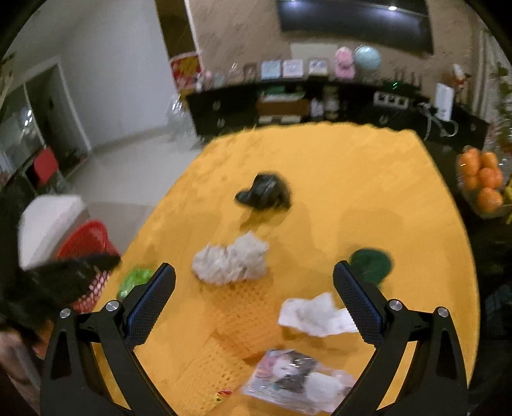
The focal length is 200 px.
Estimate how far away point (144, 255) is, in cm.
25.6
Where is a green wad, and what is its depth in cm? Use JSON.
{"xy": [370, 264], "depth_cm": 16.5}
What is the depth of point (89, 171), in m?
1.898
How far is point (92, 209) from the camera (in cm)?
119.3
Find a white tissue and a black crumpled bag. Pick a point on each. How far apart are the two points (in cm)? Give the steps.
White tissue: pixel (315, 315), depth: about 15.2 cm
Black crumpled bag: pixel (264, 192), depth: about 26.3 cm
Difference in the image plane: about 12.5 cm
Depth difference = 26.3 - 15.2 = 11.1 cm
Total distance = sqrt(difference in the image plane^2 + depth difference^2) = sqrt(12.5^2 + 11.1^2) = 16.7 cm
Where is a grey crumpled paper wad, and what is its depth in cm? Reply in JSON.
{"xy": [230, 261], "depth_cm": 19.0}
